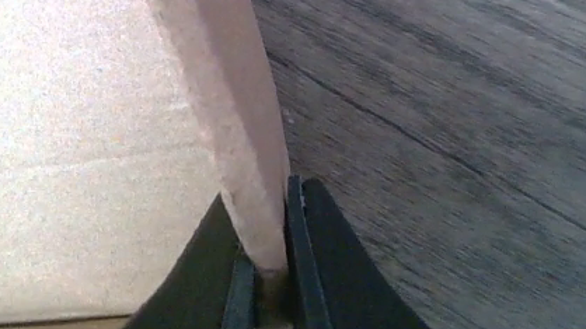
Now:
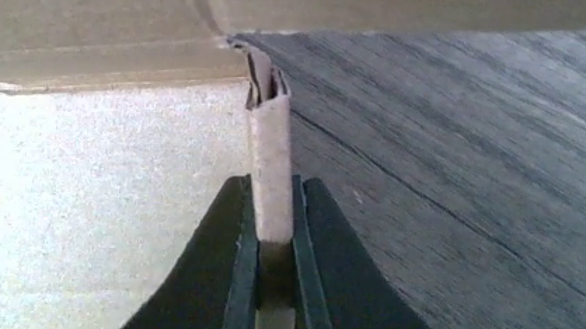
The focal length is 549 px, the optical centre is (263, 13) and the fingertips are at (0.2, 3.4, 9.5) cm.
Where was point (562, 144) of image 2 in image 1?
[537, 36]
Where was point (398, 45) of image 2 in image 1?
out of view
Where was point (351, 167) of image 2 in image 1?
[278, 81]
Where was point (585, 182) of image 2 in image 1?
[564, 80]
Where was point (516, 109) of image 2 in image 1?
out of view
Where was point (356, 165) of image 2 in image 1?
[285, 79]
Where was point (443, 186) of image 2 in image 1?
[390, 97]
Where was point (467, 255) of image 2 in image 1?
[418, 176]
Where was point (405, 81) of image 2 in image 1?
out of view
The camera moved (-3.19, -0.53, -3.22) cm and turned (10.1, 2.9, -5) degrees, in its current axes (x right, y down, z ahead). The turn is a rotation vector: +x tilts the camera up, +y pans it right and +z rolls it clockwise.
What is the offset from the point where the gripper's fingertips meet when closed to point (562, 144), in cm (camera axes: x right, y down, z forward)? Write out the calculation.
In image 1: (537, 36)
Lens distortion: small
Without the rotation = (537, 36) rotated by (-10.1, -2.9, 5) degrees = (503, 156)
Parallax in x = 503 - 562 = -59 px
Pixels from centre = 503 - 263 = 240 px
Depth = (focal length * move right - pixels from centre * move ahead) / parallax = (549 * (-3.19) - 240 * (-3.22)) / (-59) = (-1751.31 - (-772.8)) / (-59) = -978.51 / (-59) = 16.6 cm
Right of the camera ≈ 9.2 cm
Down from the camera ≈ 4.0 cm
From the fingertips = (right, down, depth) - fingertips = (9.2, 4.0, 16.6) - (0.2, 3.4, 9.5) = (9.0, 0.6, 7.1) cm
Would the fingertips close on that exact spot? no
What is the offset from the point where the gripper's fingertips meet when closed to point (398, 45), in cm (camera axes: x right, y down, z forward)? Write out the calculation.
In image 1: out of view, so can't triangulate
Estimated depth ≈ 17.7 cm
Right of the camera = (x - centre x) * depth / focal length = (398 - 263) * 17.7 / 549 = 4.4 cm
Down from the camera = (y - centre y) * depth / focal length = (45 - 13) * 17.7 / 549 = 1.0 cm
From the fingertips = (right, down, depth) - fingertips = (4.4, 1.0, 17.7) - (0.2, 3.4, 9.5) = (4.2, -2.4, 8.2) cm
Would the fingertips close on that exact spot? no
